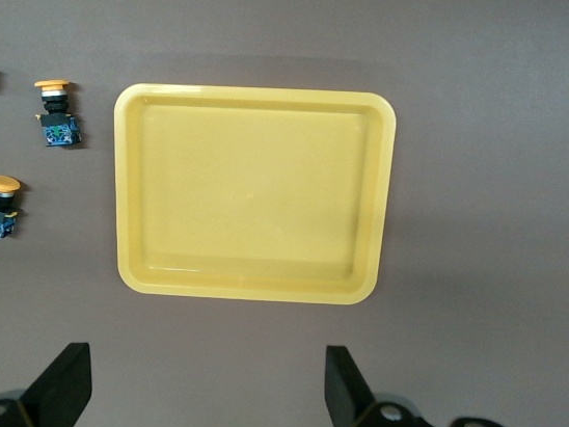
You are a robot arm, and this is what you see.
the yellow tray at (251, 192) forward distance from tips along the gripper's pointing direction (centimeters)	36.6
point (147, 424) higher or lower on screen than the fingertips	lower
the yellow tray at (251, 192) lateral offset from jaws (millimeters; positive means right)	30
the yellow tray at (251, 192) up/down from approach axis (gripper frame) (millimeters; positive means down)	-39
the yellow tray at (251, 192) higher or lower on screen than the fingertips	higher
